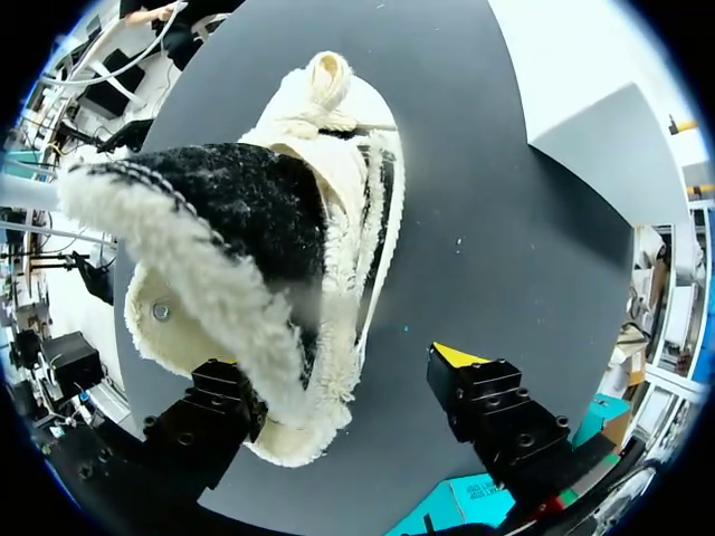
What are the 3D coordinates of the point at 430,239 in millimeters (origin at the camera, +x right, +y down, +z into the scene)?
(51, -17, 159)

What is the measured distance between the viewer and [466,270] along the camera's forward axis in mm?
161

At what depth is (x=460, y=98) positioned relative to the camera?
155mm

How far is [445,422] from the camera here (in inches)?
6.53

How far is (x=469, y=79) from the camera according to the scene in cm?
15.4

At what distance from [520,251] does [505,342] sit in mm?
77

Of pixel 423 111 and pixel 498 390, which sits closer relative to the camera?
pixel 498 390

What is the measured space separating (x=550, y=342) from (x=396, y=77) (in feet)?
0.939

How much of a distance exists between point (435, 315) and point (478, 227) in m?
0.074

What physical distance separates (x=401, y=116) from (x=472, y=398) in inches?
7.24

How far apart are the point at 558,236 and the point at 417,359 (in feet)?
0.577

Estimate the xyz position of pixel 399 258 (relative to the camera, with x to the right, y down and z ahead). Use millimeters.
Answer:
(29, -4, 159)

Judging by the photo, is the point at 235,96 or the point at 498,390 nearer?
the point at 498,390

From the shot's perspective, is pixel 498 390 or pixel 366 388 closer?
pixel 498 390

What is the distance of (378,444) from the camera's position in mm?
165

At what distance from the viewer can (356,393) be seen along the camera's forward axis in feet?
0.529

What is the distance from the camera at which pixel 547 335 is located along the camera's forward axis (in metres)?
0.167

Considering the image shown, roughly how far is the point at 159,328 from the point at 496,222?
0.221 m

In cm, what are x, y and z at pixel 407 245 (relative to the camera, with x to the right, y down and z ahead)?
(3.4, -1.3, 15.8)

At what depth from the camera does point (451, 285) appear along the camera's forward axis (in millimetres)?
161

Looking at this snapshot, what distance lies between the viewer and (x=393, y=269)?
159 mm
